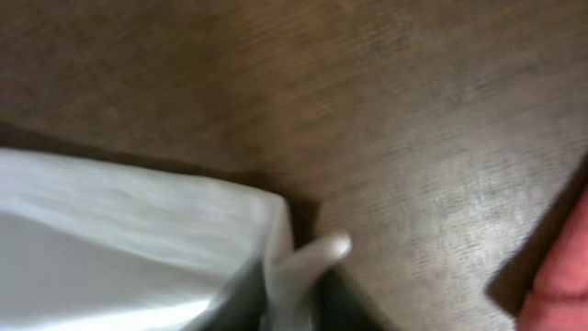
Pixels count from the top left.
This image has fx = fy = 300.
What depth does the camera see the spot at pixel 152,20 at? Estimated at 2.9 inches.
please estimate depth for the spot at pixel 335,43 About 2.9 inches from the camera.
So how far away from us is the spot at pixel 22,167 in this picture? It's 3.3 inches away.
Determine whether the spot at pixel 354,145 is located at a distance greater than 8 inches from the camera. Reply YES or NO. NO
How long would a straight line from the spot at pixel 537,270 to the spot at pixel 335,43 be? It comes to 3.8 inches.
what is distance of the spot at pixel 431,309 to the camera 4.0 inches, roughly.
Quick sanity check: the spot at pixel 415,263 more than 2 inches out from the camera? Reply YES or NO. YES
